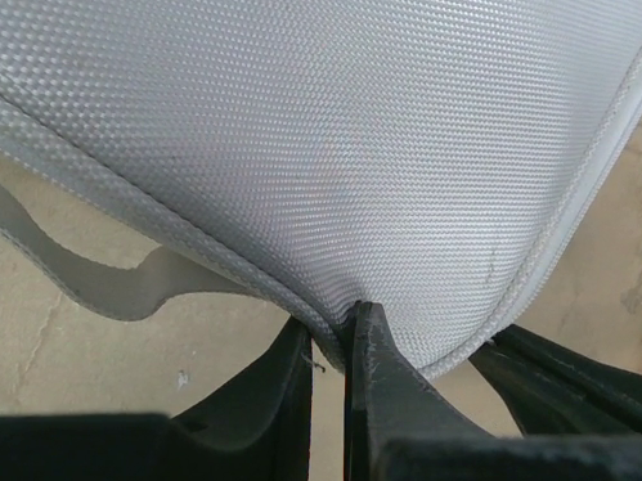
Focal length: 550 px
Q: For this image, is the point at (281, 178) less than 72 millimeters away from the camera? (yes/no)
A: No.
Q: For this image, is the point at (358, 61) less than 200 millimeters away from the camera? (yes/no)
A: Yes.
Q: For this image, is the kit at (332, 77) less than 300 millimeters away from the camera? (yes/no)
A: Yes.
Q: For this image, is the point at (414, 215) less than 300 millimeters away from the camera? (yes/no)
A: Yes.
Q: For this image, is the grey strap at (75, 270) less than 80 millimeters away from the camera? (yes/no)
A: No.
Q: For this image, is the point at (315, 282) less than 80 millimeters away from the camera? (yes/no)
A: No.
